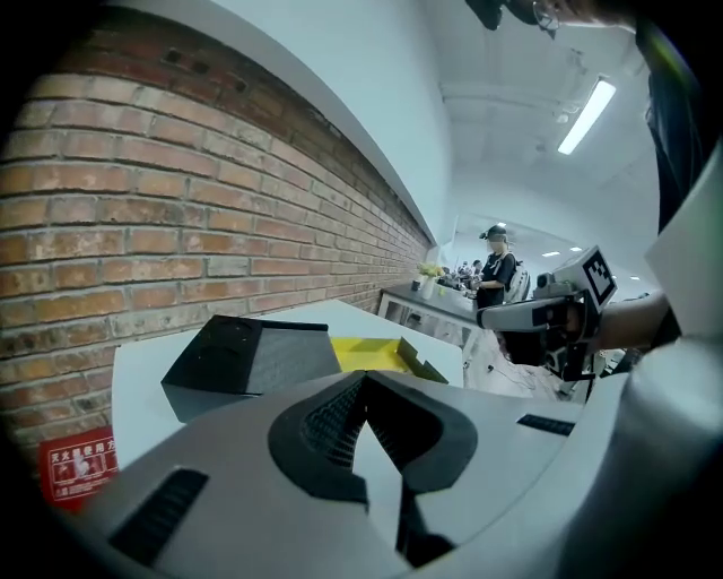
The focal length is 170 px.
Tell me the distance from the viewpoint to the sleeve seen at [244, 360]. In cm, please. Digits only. 21.1
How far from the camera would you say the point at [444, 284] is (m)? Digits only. 2.876
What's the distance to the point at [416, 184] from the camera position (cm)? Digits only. 101.2
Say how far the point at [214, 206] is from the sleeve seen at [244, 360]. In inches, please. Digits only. 13.9
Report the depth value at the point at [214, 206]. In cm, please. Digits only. 30.0
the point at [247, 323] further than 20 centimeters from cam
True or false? true
